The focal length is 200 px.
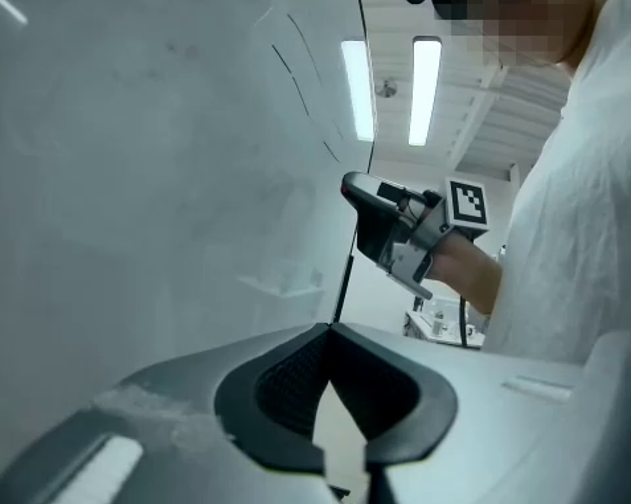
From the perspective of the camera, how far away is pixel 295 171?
0.216 metres

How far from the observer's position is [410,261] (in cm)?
22.7

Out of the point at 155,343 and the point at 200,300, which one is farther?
the point at 200,300

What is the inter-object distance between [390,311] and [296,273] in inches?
91.89

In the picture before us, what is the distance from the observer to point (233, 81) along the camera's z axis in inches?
3.95

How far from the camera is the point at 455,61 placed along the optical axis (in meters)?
1.002

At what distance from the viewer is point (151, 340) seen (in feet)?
0.315

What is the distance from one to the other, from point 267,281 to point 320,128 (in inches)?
8.61

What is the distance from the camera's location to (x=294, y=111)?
0.180 metres

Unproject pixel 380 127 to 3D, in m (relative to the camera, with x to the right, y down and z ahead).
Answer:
(0.842, -1.579, 2.171)

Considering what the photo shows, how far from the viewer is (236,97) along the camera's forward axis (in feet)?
0.355

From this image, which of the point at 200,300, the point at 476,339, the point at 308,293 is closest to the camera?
the point at 200,300

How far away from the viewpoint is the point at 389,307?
232.7 centimetres

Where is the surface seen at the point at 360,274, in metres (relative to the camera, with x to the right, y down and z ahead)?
(0.553, 0.286, 2.457)

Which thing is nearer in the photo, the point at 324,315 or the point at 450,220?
the point at 450,220

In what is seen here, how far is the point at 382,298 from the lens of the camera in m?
2.357

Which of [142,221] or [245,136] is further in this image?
[245,136]

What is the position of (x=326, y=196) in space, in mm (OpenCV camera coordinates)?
(19, -98, 342)

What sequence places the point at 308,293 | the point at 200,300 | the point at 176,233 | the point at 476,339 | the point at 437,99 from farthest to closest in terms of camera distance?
the point at 437,99, the point at 476,339, the point at 308,293, the point at 200,300, the point at 176,233

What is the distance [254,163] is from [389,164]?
2.923 meters

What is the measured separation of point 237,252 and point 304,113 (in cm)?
17.6

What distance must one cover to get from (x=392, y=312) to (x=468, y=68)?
8.770 ft

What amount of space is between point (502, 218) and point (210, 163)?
128.16 inches
